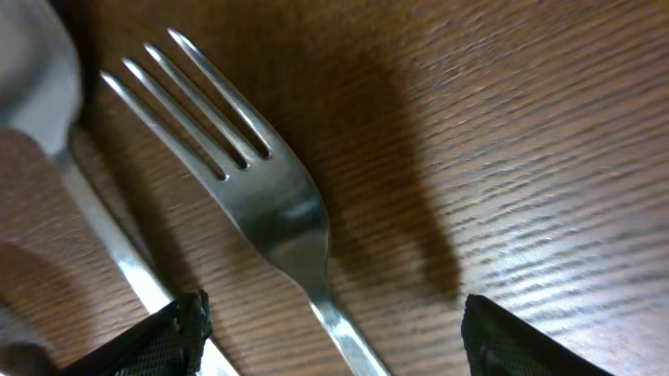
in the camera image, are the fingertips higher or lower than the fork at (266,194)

Lower

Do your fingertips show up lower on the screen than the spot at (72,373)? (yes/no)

No

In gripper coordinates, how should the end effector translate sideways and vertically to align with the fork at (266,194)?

0.018 m to the left and 0.029 m up

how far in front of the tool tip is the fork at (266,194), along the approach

0.014 m

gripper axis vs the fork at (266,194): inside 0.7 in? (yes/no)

No

